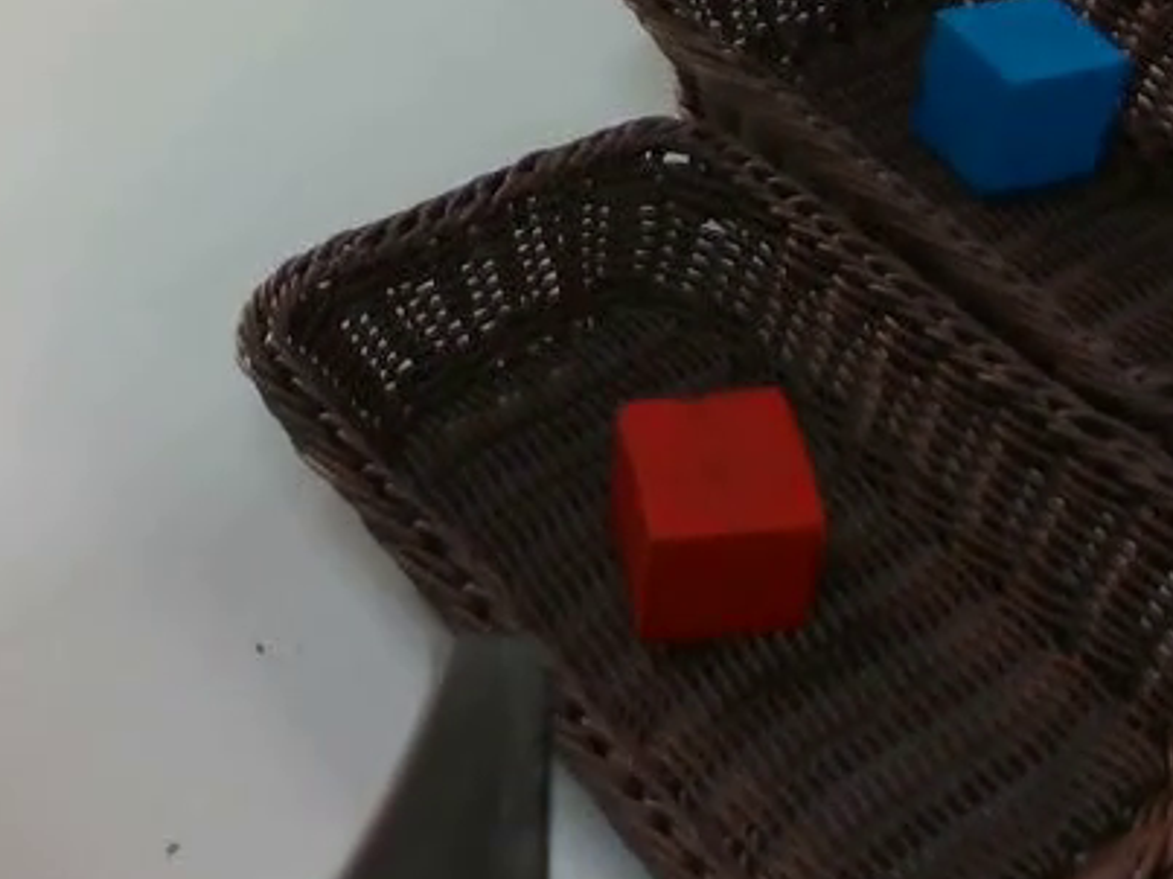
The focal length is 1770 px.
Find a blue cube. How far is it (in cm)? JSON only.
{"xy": [1020, 80], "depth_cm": 61.4}
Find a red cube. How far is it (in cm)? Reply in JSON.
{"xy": [717, 510], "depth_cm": 47.6}
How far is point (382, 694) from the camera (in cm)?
50.4
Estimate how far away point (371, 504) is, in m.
0.478
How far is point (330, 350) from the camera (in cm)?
55.0
